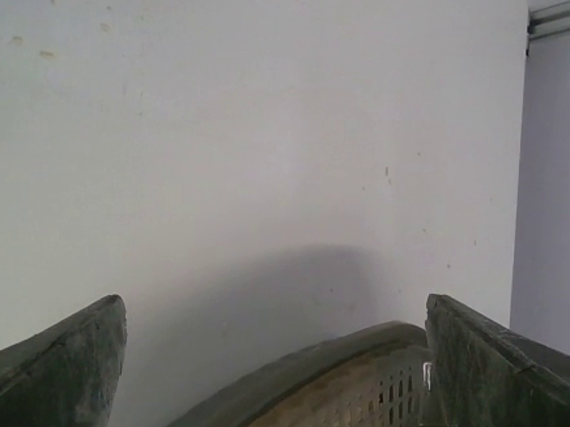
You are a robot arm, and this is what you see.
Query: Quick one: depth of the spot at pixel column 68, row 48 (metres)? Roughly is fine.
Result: About 0.25 m from the camera.
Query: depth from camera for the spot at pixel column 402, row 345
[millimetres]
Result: Depth: 314 mm.
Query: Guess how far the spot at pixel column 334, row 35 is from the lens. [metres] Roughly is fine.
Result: I'd say 0.38 m.
